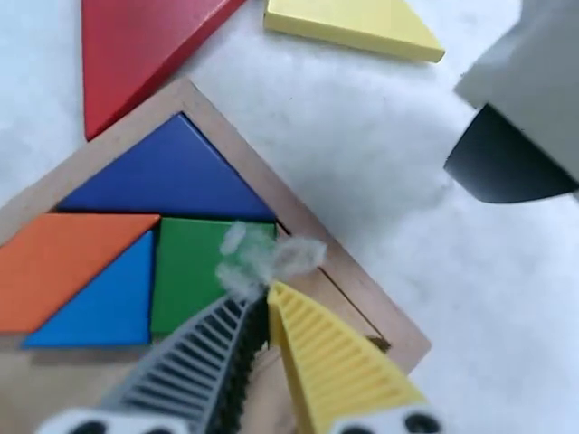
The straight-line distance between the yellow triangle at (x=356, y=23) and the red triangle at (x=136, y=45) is 7.9 cm.
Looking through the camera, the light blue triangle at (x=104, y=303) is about 12.0 cm away.
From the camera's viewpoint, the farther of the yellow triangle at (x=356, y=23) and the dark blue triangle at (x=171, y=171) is the yellow triangle.
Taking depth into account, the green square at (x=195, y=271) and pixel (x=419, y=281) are 7.6 cm apart.
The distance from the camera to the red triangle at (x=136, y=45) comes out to 14.1 cm.
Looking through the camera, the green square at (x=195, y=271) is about 12.4 cm away.
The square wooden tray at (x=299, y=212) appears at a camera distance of 13.4 cm.
